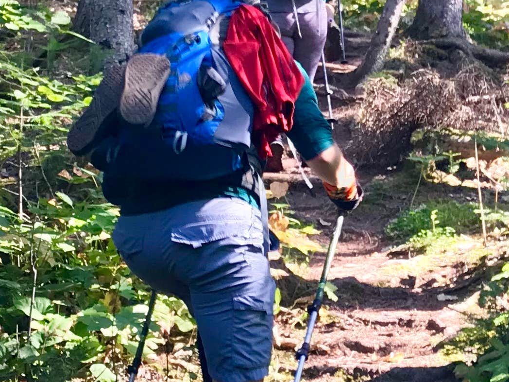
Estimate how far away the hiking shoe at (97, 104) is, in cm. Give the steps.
Edge pixels: (124, 63), (72, 154)
Physical span parallel to the image plane: about 36.1 cm
Span in the image = sqrt((124 - 72)^2 + (154 - 63)^2) = 105 px
Focal length: about 1260 px
Depth = focal length * physical span / span in the image = 1260 * 36.1 / 105 = 433.2 cm
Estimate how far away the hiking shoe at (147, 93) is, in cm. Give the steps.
Edge pixels: (150, 52), (139, 126)
Physical span parallel to the image plane: about 24.8 cm
Span in the image = sqrt((150 - 139)^2 + (126 - 52)^2) = 75 px
Depth = focal length * physical span / span in the image = 1260 * 24.8 / 75 = 416.6 cm
